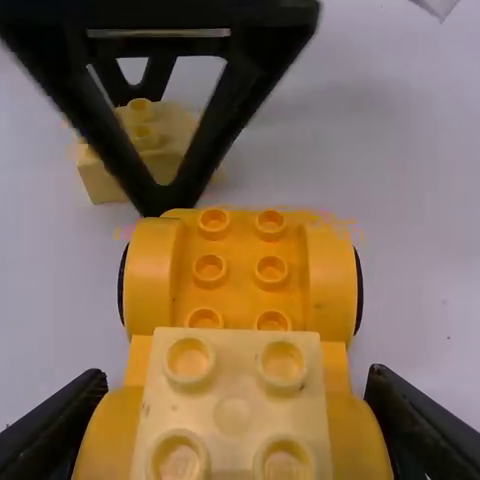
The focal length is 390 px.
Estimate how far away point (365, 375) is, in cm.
10.9
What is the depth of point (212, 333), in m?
0.073
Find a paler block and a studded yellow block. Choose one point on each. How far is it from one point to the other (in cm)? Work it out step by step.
Paler block: at (233, 407), depth: about 6.5 cm
Studded yellow block: at (210, 267), depth: about 10.3 cm
Gap across the image: about 2.2 cm
Depth gap = 10.3 - 6.5 = 3.8 cm
Total distance = sqrt(gap across the image^2 + depth gap^2) = sqrt(2.2^2 + 3.8^2) = 4.4 cm
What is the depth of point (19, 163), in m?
0.165
